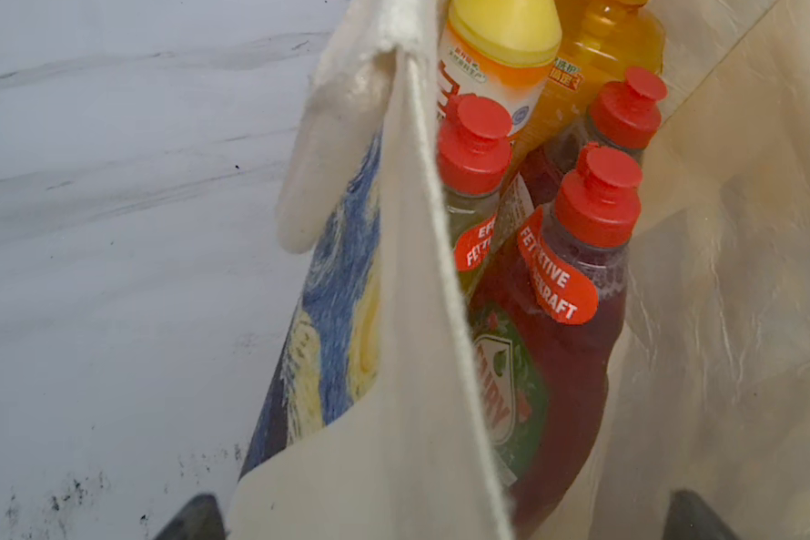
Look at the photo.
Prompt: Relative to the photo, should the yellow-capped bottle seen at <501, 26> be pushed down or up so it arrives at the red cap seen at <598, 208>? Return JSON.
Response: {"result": "down"}

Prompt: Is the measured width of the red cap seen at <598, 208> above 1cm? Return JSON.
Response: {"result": true}

